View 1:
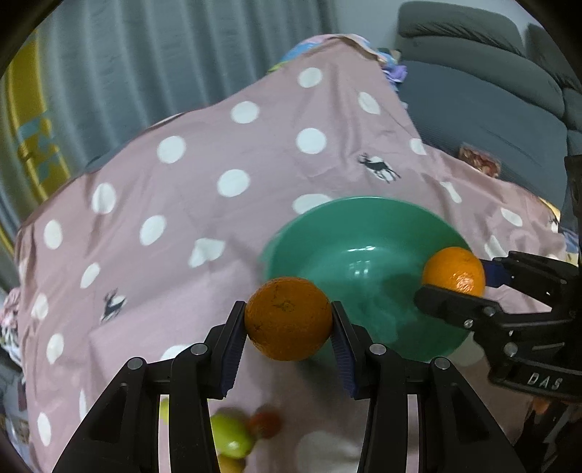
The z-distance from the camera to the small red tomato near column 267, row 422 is 14.7 cm.
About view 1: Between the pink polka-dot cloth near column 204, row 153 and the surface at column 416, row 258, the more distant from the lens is the pink polka-dot cloth near column 204, row 153.
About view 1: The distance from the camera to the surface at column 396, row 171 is 44.2 cm.
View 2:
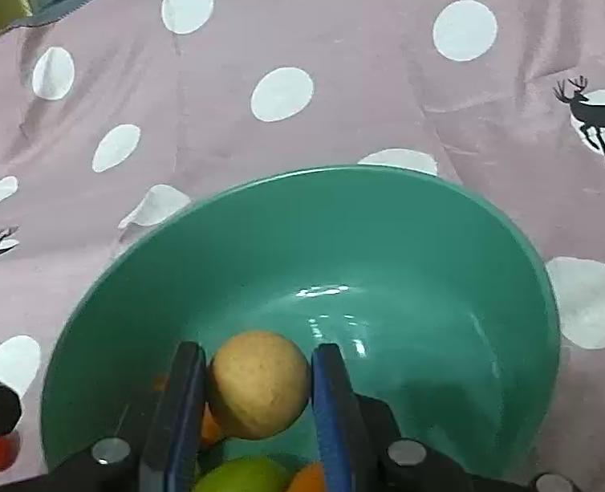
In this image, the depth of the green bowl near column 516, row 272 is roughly 18.0 cm.
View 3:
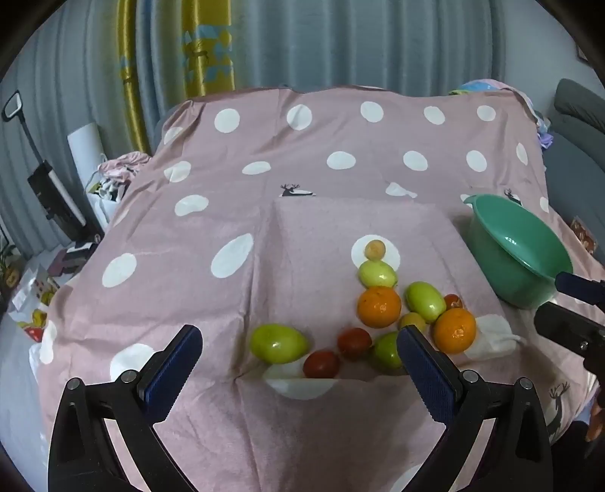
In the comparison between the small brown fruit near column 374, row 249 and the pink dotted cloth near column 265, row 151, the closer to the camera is the small brown fruit.
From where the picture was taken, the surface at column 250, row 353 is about 19.0 cm away.
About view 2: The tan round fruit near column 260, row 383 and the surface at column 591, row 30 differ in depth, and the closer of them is the tan round fruit near column 260, row 383.
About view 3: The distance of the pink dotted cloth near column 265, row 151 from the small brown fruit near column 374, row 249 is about 41.4 cm.
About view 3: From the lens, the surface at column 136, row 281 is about 26.8 cm away.
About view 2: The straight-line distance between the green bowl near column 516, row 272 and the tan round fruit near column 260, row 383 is 12.0 cm.
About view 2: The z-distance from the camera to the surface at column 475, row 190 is 34.3 cm.
